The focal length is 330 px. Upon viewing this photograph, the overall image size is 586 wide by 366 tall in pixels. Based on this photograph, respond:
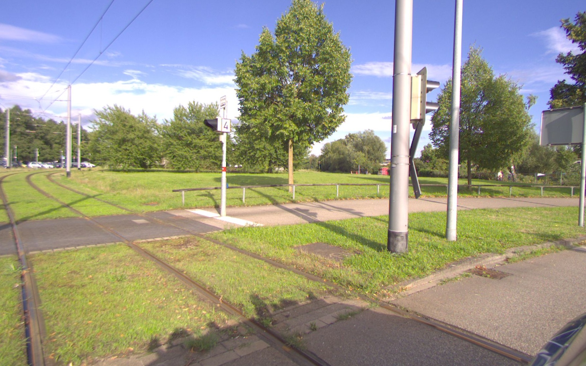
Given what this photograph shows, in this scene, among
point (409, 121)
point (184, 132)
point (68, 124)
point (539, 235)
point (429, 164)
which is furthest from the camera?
point (429, 164)

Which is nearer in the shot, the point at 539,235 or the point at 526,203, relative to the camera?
the point at 539,235

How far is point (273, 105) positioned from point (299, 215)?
8.06 meters

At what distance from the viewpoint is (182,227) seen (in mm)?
8388

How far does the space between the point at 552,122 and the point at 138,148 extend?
4470 centimetres

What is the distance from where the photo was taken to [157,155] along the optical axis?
151ft

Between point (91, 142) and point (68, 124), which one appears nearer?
point (68, 124)

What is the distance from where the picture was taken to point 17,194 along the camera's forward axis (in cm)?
1524

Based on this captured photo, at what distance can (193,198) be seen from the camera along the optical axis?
13.8 m

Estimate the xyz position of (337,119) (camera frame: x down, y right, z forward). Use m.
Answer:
(-2.88, 2.12, 15.71)

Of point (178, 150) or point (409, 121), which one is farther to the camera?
point (178, 150)

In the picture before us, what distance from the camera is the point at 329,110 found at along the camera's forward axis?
16.5 metres

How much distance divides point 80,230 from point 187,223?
2401 millimetres

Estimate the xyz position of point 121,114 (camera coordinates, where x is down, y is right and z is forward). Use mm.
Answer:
(-8485, -21958, 42416)

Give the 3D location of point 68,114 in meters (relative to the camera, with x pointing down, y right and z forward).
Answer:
(-6.48, -22.25, 32.75)

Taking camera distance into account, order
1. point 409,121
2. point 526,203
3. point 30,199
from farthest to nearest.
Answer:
point 526,203
point 30,199
point 409,121

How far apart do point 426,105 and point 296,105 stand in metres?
10.5

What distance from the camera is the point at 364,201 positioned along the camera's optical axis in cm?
1426

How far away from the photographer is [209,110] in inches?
1767

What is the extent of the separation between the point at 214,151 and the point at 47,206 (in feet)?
103

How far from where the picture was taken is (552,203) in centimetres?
1580

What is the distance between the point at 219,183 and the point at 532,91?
38.5 m

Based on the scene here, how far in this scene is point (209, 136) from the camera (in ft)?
141
